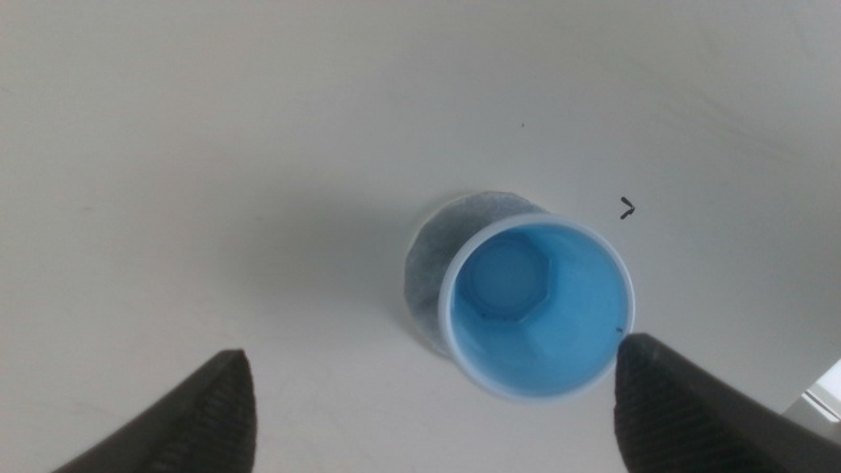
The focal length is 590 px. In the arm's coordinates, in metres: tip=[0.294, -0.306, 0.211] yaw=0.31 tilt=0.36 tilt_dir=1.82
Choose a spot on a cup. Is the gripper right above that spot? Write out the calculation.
Cup: pixel (518, 289)
Going straight down, the gripper lands at: (426, 291)
Error right in the image ≈ 0.045 m
Error up in the image ≈ -0.002 m
Image right, in the arm's axes = (cos(yaw), sin(yaw)) = (cos(0.31), sin(0.31)) = (0.952, 0.305)
Image up, in the arm's axes = (-sin(yaw), cos(yaw)) = (-0.305, 0.952)
Move = error right × image right + error up × image up = 0.045 × (0.952, 0.305) + (-0.002) × (-0.305, 0.952) = (0.043, 0.012) m
Goal = tip + move = (0.294, -0.306) + (0.043, 0.012) = (0.337, -0.294) m
Length of the move = √(0.043² + 0.012²) = 0.045 m
Lined up (within 0.02 m)? 0.045 ≥ 0.02, so no
